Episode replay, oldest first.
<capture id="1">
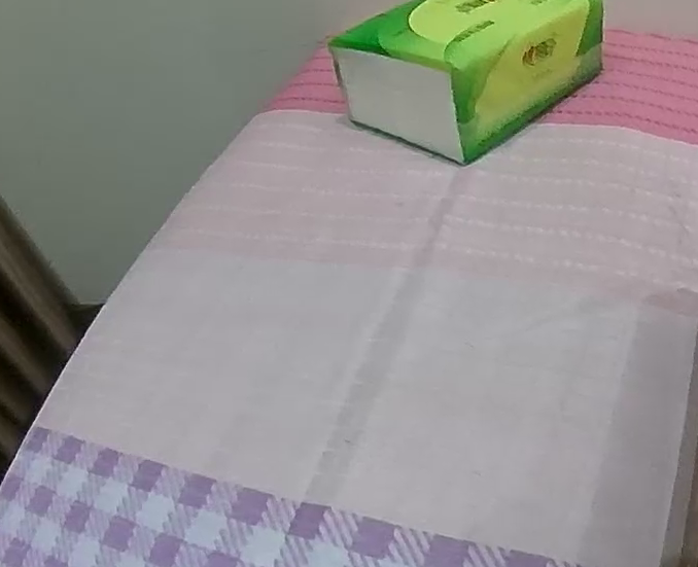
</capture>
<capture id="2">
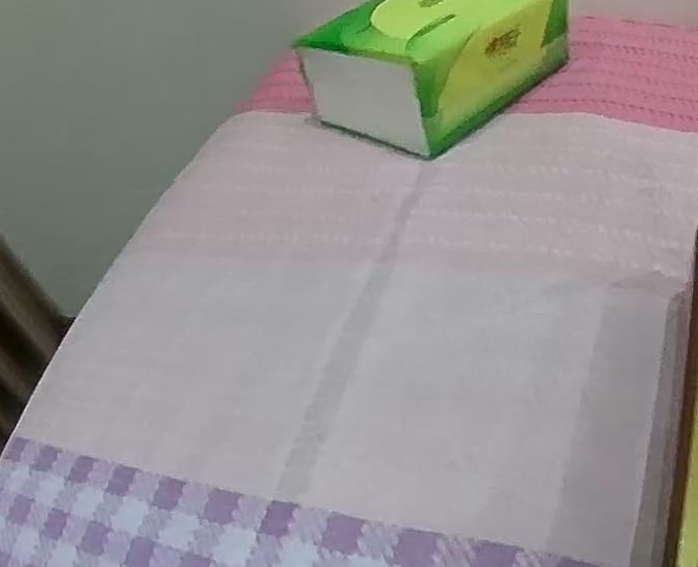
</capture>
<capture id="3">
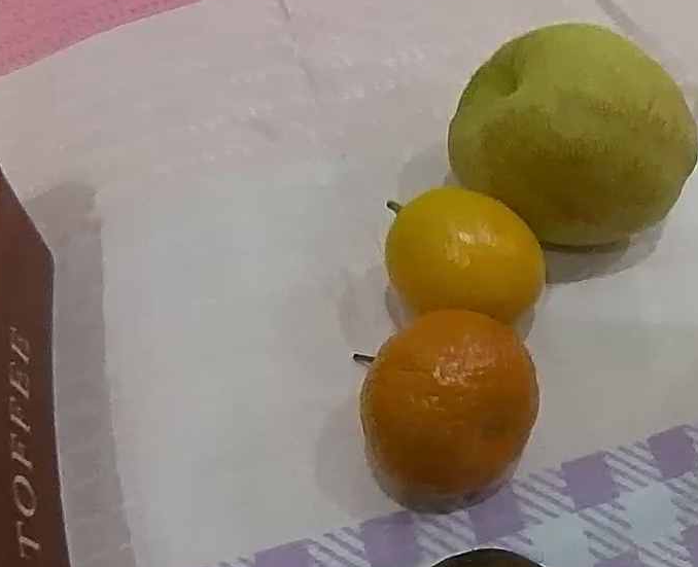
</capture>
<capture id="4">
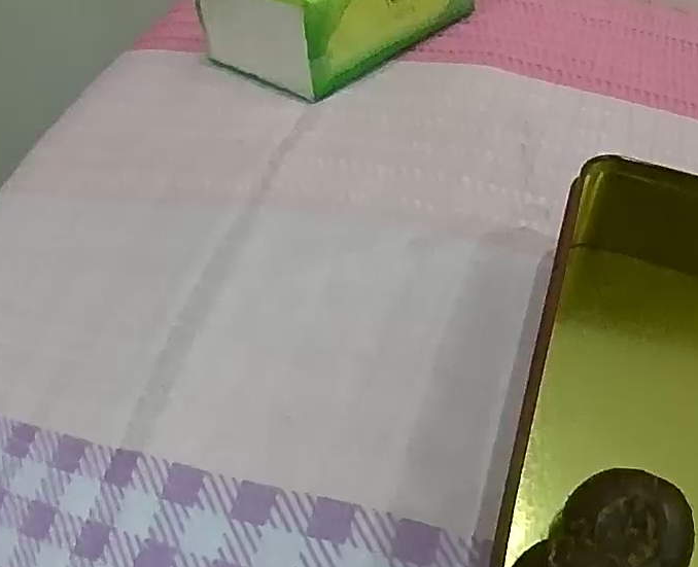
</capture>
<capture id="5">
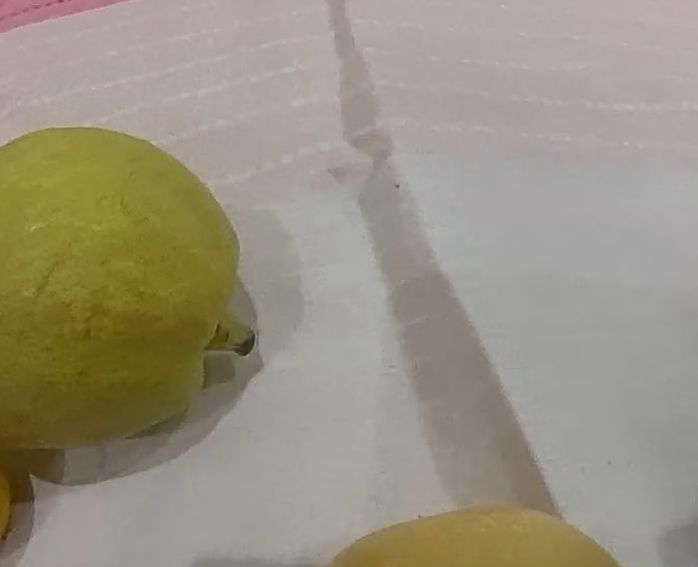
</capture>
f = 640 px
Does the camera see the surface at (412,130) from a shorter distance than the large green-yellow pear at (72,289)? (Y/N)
N.
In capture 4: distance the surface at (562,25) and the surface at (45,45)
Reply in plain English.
Somewhere around 50.9 cm.
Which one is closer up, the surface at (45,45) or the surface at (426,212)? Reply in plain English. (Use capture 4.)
That would be the surface at (426,212).
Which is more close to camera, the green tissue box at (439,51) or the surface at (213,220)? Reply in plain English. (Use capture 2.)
It looks like the green tissue box at (439,51) is nearer.
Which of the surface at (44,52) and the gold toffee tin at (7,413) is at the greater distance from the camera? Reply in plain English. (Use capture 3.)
Farther: the surface at (44,52)
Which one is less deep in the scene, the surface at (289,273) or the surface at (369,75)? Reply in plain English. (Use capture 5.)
the surface at (289,273)
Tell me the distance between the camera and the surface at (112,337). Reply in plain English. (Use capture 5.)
About 9.9 cm.
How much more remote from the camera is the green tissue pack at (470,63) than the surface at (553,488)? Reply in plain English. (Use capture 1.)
It's 10.5 cm deeper.
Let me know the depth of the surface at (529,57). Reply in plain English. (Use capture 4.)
Roughly 33.8 cm.
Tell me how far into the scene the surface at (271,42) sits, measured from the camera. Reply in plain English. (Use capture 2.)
Somewhere near 53.9 cm.
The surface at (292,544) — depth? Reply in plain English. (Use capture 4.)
The surface at (292,544) sits about 17.6 cm away.
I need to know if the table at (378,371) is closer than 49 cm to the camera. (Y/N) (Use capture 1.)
Y.
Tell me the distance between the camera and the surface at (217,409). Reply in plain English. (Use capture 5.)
I'd say 13.9 cm.
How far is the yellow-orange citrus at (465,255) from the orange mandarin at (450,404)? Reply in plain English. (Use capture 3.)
They're about 3.8 cm apart.
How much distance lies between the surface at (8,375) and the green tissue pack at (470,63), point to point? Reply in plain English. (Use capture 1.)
The distance is about 95.2 cm.
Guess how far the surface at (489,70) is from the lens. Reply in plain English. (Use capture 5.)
Roughly 20.4 cm.
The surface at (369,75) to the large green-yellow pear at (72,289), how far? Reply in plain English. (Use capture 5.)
Best guess: 13.2 cm.
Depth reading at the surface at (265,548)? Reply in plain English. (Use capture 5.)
It's roughly 12.3 cm from the lens.
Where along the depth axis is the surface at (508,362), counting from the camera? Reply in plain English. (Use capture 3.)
I'd say 12.5 cm.
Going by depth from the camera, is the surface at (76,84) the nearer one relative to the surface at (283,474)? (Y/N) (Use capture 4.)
N.
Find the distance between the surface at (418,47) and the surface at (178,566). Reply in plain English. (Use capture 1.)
My estimate is 26.0 cm.
